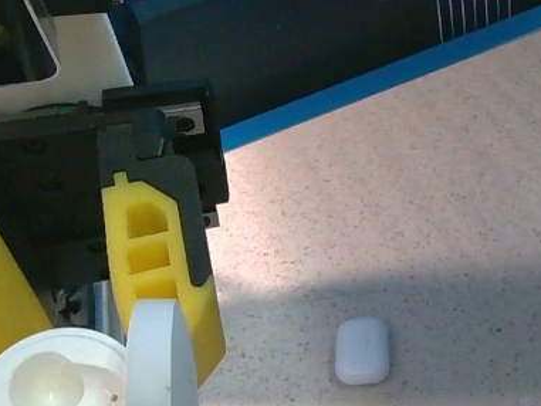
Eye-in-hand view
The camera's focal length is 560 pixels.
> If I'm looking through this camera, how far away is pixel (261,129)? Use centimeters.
I'd estimate 77.5 centimeters.
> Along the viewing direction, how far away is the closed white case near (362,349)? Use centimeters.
44.2 centimeters from the camera.
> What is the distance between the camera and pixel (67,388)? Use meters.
Estimated at 0.130 meters.
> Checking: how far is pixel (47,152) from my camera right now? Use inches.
6.6 inches from the camera.
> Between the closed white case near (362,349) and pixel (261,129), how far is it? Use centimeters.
Best guess: 40.8 centimeters.
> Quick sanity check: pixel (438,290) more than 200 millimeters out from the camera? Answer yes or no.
Yes.
